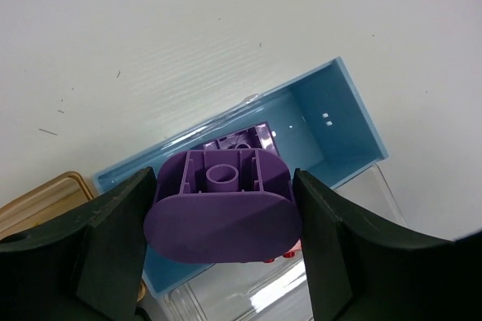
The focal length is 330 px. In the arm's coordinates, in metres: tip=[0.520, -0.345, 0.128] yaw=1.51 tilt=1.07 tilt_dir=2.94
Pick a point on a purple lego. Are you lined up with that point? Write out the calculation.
Purple lego: pixel (224, 207)
Where the gripper would land if lowered vertically: (224, 177)
Error right in the image ≈ -0.006 m
Error up in the image ≈ -0.013 m
Image right, in the arm's axes = (cos(yaw), sin(yaw)) = (cos(1.51), sin(1.51)) = (0.061, 0.998)
Image up, in the arm's axes = (-sin(yaw), cos(yaw)) = (-0.998, 0.061)
Move = error right · image right + error up · image up = -0.006 · (0.061, 0.998) + (-0.013) · (-0.998, 0.061) = (0.013, -0.007) m
Target = tip + move = (0.520, -0.345) + (0.013, -0.007) = (0.533, -0.352) m
Length of the move = √(0.013² + (-0.007)²) = 0.015 m
Lined up (within 0.02 m)? 0.015 < 0.02, so yes
